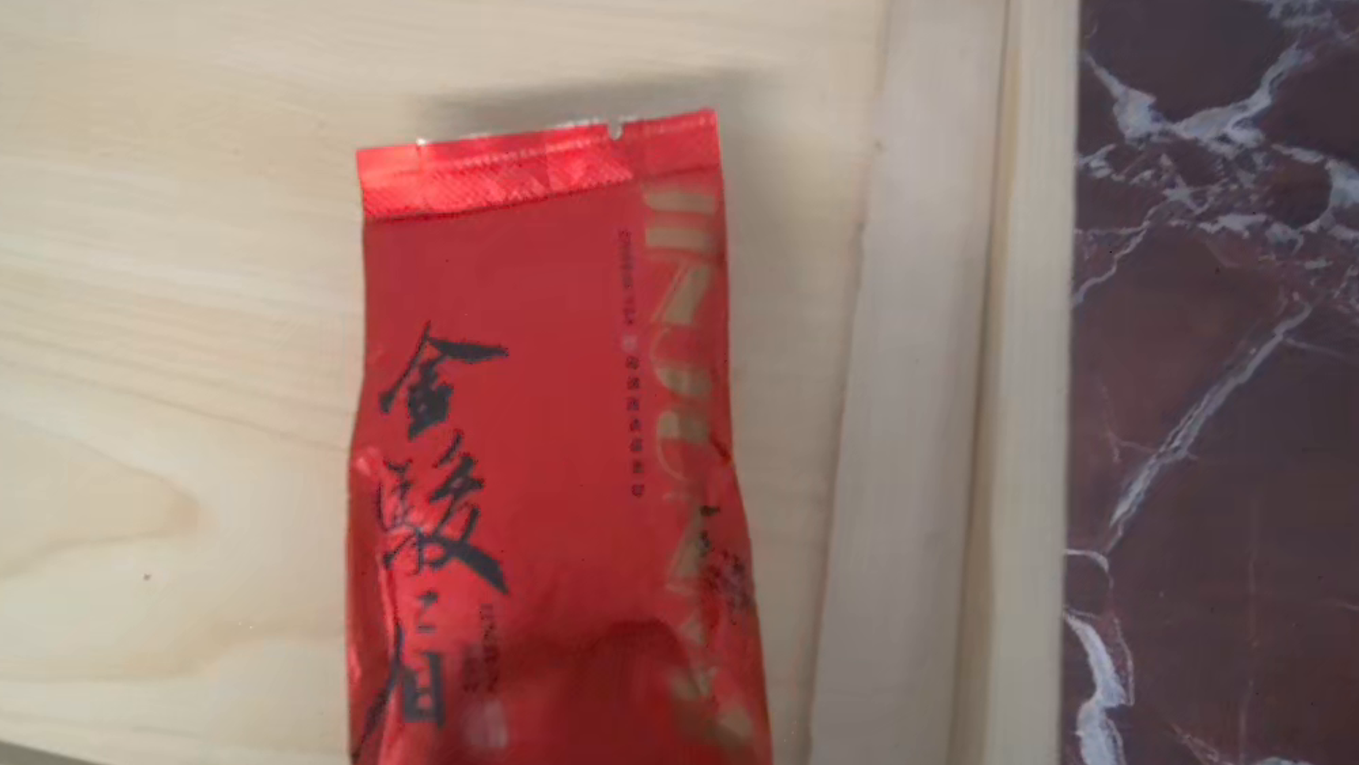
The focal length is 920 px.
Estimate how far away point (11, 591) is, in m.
0.15
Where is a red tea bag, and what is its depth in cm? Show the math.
Location: (561, 745)
Endpoints: (349, 546), (745, 524)
Apparent size = sqrt((745 - 349)^2 + (546 - 524)^2) = 397 px
Physical size: about 5.3 cm
Depth = focal length * physical size / apparent size = 920 * 5.3 / 397 = 12.3 cm
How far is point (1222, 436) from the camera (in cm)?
34.3
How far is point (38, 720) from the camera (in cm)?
14.0
